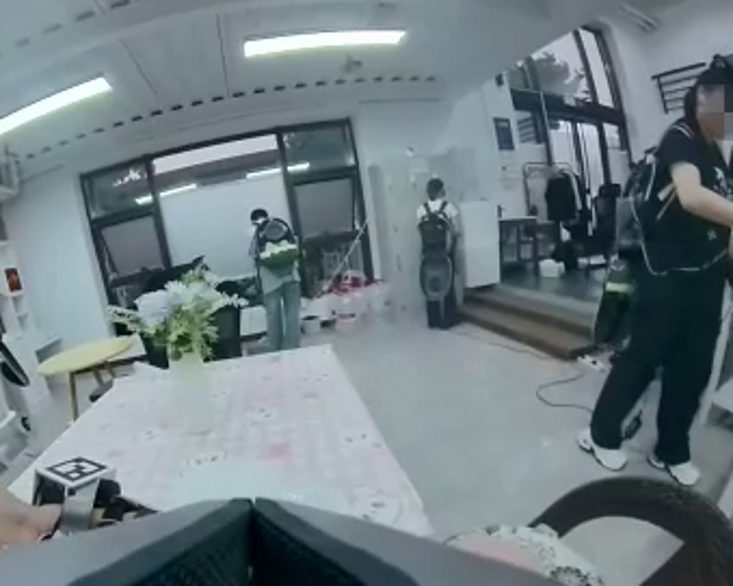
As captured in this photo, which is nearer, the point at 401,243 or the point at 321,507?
the point at 321,507

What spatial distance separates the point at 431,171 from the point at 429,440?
9.820 feet

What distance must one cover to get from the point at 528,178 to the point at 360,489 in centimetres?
537.6

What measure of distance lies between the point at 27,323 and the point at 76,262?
1.001 meters

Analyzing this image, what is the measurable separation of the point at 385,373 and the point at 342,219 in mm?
2313

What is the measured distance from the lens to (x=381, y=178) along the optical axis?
369.7 cm

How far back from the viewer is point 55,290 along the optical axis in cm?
286.4

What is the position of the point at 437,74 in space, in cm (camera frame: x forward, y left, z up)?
(396.5, -102.3, 269.9)

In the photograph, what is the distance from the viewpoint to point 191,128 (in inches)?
135.21

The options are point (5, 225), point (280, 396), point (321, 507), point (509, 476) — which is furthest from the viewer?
point (5, 225)

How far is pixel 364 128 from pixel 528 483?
3.972 m

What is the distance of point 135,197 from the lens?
3385 millimetres

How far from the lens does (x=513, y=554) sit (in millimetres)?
588

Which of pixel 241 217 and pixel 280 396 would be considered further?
pixel 241 217

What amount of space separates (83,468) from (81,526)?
76 mm

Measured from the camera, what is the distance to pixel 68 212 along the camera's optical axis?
9.474 feet

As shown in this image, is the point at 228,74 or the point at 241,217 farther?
the point at 241,217

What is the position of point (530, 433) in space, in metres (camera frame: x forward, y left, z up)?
(1.834, -0.996, -0.766)

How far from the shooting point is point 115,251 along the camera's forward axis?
11.083 feet

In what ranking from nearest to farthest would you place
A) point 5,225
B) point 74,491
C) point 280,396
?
point 74,491
point 280,396
point 5,225

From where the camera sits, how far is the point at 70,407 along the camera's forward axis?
206.7 centimetres

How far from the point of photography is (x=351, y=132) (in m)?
4.186

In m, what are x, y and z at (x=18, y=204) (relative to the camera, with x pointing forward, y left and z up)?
(2.569, 4.179, 1.367)
